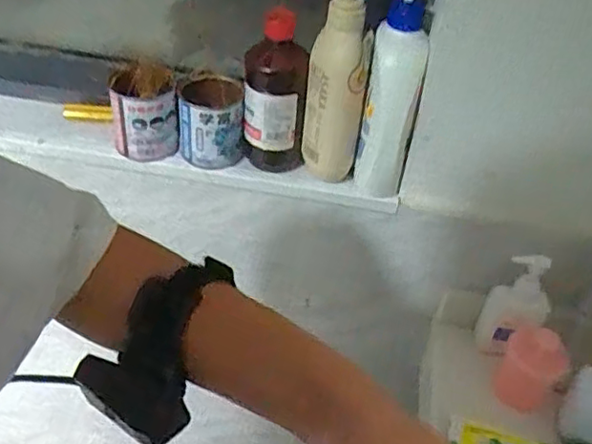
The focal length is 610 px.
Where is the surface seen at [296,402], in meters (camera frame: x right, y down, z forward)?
(0.000, 0.097, 0.329)

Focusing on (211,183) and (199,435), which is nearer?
(211,183)

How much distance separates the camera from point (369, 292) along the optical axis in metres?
0.750

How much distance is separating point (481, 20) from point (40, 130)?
1.770ft

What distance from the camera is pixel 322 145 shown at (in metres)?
0.671

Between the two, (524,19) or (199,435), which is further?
(199,435)

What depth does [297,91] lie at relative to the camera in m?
0.623

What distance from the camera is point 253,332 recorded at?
1.132 ft

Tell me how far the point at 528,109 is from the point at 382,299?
282 mm

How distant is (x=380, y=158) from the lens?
670mm

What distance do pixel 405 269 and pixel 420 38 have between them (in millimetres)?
282

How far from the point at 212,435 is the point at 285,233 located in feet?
1.530

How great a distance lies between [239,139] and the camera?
68.8 centimetres

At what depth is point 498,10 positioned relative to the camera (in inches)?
20.06

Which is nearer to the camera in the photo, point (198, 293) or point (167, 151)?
point (198, 293)

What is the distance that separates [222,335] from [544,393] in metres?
0.458

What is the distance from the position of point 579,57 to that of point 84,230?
46.3 cm

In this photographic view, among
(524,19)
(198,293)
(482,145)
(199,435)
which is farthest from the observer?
(199,435)

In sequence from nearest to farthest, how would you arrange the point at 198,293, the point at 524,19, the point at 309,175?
the point at 198,293 < the point at 524,19 < the point at 309,175

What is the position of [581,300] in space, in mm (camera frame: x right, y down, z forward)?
(312, 86, 671)

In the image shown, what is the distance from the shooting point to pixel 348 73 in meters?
0.584

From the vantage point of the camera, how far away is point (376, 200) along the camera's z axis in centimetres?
68.2

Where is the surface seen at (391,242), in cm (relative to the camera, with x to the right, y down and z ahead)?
(11.2, 2.3, 70.9)
